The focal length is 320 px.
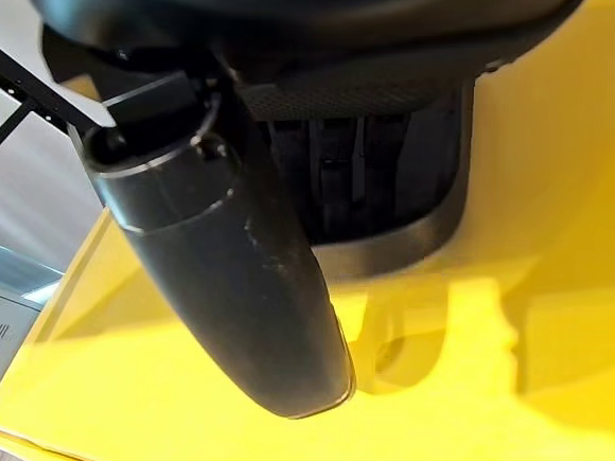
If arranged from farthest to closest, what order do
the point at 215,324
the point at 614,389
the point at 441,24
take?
1. the point at 614,389
2. the point at 215,324
3. the point at 441,24

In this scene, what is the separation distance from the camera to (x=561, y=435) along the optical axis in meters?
0.11

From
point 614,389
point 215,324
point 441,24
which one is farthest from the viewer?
point 614,389

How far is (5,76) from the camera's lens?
0.47 m

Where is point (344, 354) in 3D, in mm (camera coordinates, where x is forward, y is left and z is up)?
(86, -10, -34)

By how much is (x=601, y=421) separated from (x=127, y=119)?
0.16 metres

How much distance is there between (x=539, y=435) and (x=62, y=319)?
1.300ft

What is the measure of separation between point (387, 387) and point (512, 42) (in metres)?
0.12

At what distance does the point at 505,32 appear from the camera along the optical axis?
0.05 m

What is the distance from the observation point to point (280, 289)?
6.7 centimetres

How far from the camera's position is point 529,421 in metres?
0.11

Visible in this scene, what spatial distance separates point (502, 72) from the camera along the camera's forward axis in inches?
8.06

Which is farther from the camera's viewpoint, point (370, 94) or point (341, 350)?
point (341, 350)

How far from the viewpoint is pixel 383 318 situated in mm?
144

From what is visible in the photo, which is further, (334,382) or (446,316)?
(446,316)

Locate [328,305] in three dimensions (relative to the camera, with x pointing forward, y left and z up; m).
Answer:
(0.078, -0.005, -0.018)

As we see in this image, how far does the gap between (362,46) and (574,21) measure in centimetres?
24.3

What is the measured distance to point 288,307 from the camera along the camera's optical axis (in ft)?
0.23

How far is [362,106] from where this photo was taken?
0.211ft

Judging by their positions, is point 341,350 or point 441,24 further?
point 341,350

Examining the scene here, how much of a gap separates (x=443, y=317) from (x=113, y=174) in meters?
0.13

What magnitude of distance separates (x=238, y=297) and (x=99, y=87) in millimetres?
44

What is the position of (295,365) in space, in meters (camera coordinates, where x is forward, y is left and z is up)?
(0.076, 0.003, -0.032)
